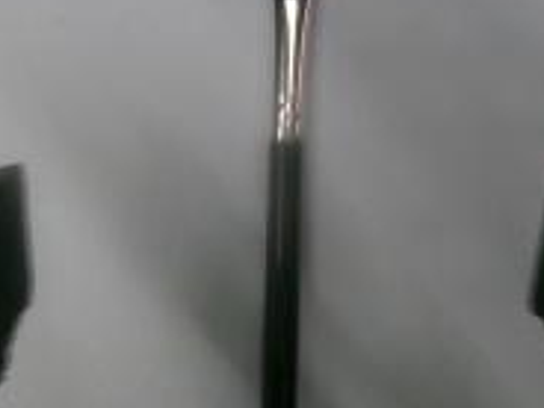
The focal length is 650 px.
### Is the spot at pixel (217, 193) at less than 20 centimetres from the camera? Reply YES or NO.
YES

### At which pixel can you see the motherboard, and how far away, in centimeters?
Motherboard not visible

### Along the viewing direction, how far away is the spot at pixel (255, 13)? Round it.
15 centimetres

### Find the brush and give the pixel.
(279, 220)

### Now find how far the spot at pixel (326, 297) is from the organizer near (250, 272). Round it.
Organizer not visible

